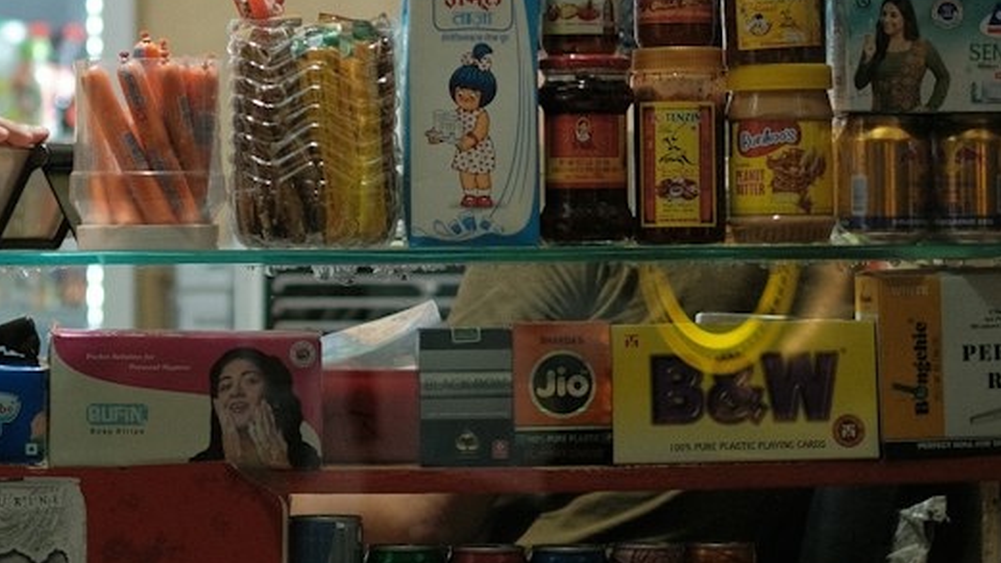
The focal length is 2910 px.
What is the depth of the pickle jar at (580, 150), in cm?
270.3
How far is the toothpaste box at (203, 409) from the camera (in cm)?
264.6
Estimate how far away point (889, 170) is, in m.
2.729
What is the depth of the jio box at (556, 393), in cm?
268.0
